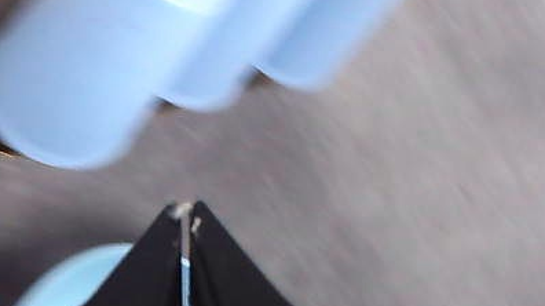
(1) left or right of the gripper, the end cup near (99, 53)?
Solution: left
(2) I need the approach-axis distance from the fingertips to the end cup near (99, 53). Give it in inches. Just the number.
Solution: 5.1
